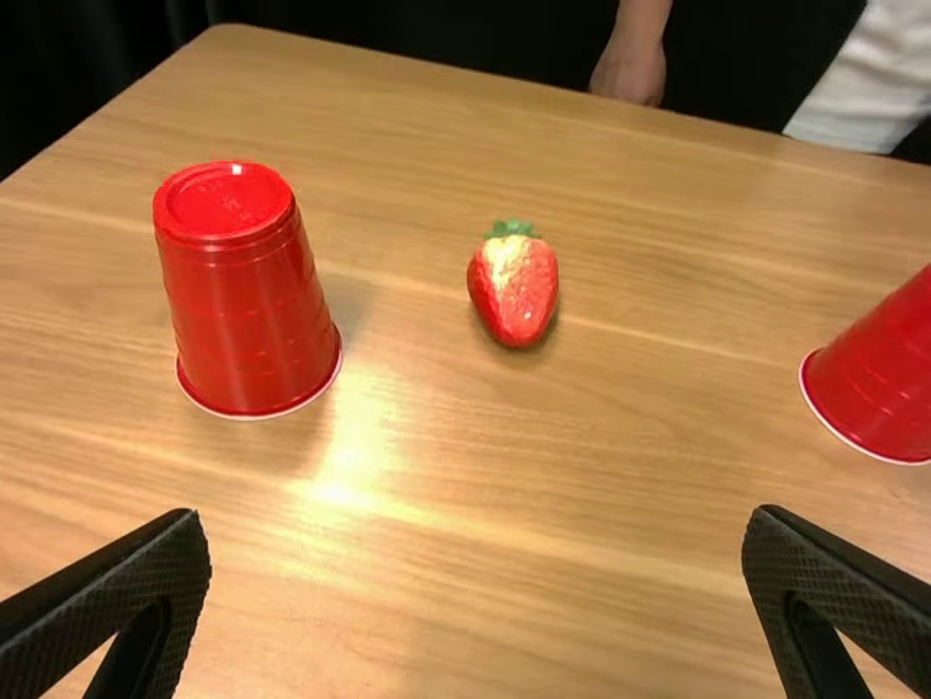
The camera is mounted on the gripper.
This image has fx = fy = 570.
**Question:** Could a parallel gripper set to 1 inch close around the strawberry at (515, 286)? Answer yes or no.
**Answer:** no

**Question:** Camera distance of the strawberry at (515, 286), in inches? A rough figure will do.
**Answer:** The distance between the camera and the strawberry at (515, 286) comes out to 14 inches.

